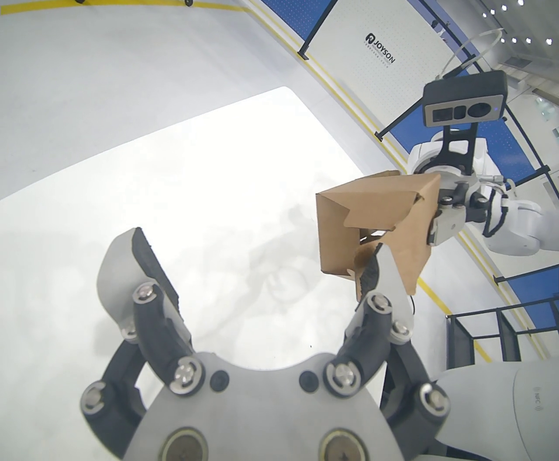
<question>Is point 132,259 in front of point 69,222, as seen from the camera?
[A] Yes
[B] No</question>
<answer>A</answer>
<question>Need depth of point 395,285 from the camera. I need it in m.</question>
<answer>0.1 metres</answer>
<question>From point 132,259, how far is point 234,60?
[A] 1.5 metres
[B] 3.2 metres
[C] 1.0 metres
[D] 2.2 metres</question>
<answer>D</answer>
